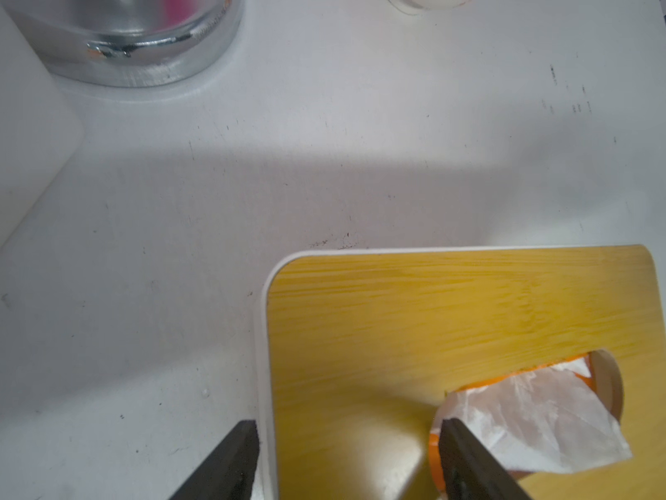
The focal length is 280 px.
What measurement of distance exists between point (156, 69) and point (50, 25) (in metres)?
0.041

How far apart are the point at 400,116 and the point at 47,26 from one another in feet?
0.693

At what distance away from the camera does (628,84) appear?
0.381 m

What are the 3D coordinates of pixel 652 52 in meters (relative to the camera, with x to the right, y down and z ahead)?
(0.468, -0.274, 0.421)

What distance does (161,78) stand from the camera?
6.40 inches

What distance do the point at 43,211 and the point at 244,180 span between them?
0.325 ft

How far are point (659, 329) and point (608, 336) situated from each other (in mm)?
50

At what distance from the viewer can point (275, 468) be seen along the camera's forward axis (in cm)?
7.2

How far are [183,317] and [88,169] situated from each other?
0.289 feet

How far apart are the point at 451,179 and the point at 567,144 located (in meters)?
0.177

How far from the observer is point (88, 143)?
154 mm

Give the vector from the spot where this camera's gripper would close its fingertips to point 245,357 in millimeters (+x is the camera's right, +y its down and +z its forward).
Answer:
(-53, 3, 70)

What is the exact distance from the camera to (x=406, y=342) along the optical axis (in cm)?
9.2

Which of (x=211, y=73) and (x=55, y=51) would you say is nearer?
(x=55, y=51)

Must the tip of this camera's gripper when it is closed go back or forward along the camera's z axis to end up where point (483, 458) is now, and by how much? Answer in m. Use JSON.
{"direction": "back", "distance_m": 0.023}

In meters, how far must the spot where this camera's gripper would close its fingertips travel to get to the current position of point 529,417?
0.074

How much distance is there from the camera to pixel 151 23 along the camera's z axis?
15.6 centimetres

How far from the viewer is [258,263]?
17.5 centimetres

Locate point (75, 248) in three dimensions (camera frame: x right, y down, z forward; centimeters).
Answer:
(-13.1, 0.0, 14.5)

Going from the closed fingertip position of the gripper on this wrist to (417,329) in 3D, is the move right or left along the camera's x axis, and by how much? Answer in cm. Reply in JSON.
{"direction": "right", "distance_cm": 2.8}

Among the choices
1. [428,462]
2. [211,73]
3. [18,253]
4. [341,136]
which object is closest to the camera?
[428,462]

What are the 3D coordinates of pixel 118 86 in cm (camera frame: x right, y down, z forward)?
(-11.5, -8.1, 15.7)

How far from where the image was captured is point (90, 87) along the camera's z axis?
0.157 m

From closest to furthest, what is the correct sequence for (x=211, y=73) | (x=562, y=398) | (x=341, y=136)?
(x=562, y=398)
(x=211, y=73)
(x=341, y=136)

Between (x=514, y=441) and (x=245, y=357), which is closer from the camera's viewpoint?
(x=514, y=441)

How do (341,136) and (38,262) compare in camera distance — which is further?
(341,136)

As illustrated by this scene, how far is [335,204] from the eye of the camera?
20.1 cm
